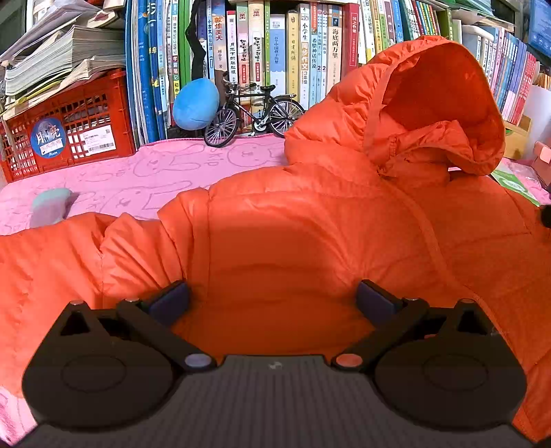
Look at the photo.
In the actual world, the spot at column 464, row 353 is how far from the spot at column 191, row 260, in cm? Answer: 14.1
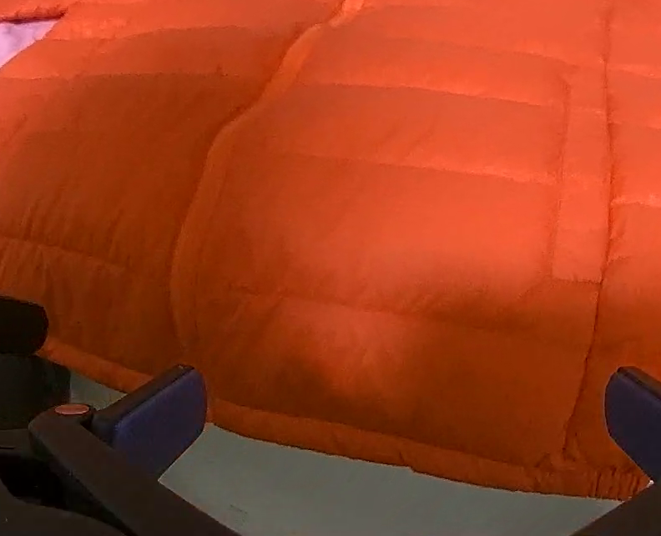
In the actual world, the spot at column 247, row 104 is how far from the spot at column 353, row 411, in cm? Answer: 14.6
